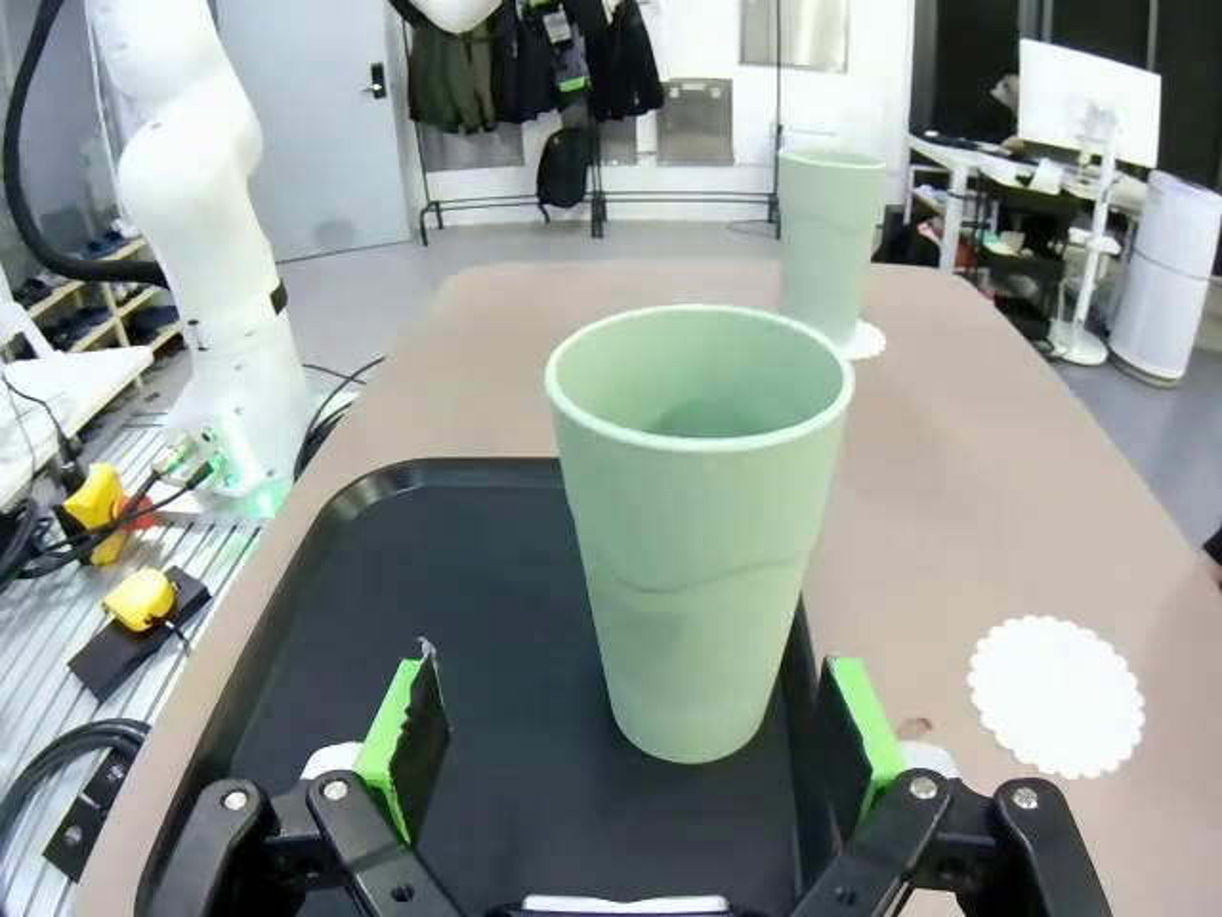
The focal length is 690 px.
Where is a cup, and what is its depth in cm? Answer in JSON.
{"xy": [705, 537], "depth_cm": 17.4}
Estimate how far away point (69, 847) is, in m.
0.33
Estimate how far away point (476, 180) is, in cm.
384.3
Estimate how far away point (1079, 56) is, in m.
1.88
